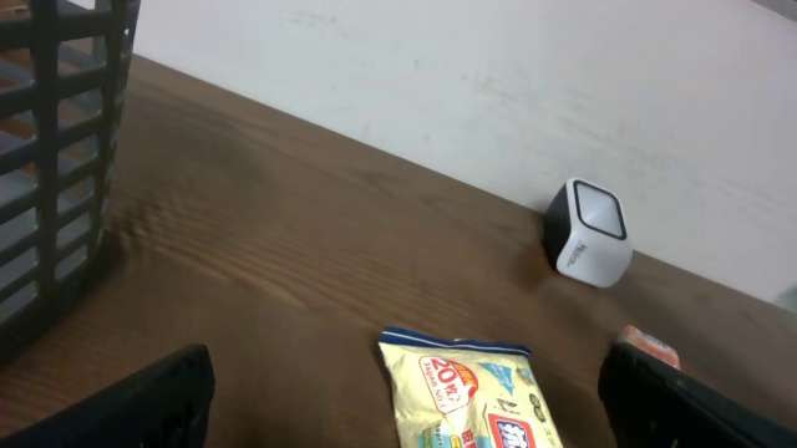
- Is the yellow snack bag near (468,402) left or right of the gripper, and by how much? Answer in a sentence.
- Relative to the jaws, the side-to-side position of the yellow snack bag near (468,402) is 0.043 m right.
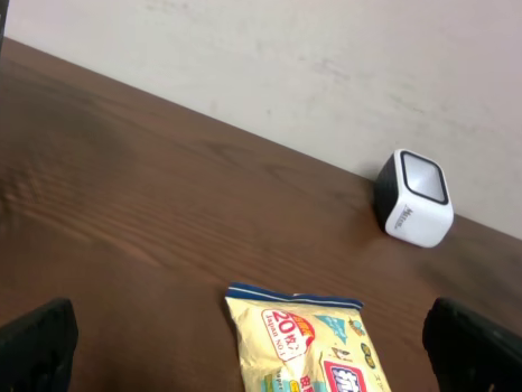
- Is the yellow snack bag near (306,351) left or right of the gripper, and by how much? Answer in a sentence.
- Relative to the jaws, the side-to-side position of the yellow snack bag near (306,351) is 0.043 m right.
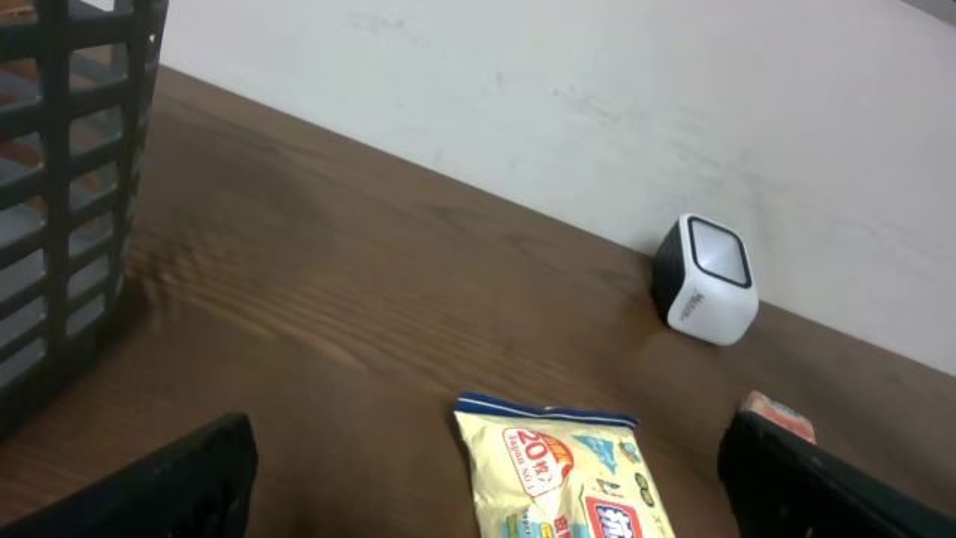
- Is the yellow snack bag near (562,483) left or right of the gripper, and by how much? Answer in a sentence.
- Relative to the jaws, the side-to-side position of the yellow snack bag near (562,483) is 0.043 m right.
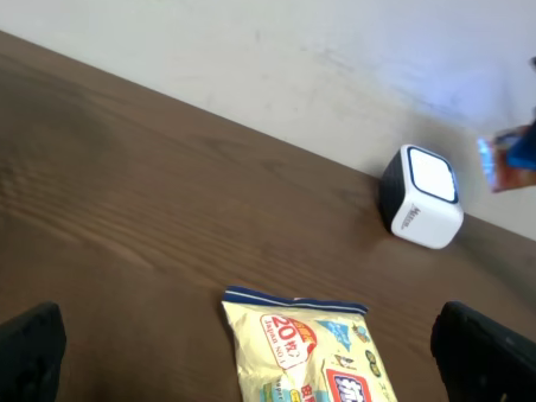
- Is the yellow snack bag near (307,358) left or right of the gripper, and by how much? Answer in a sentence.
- Relative to the jaws, the side-to-side position of the yellow snack bag near (307,358) is 0.043 m right.
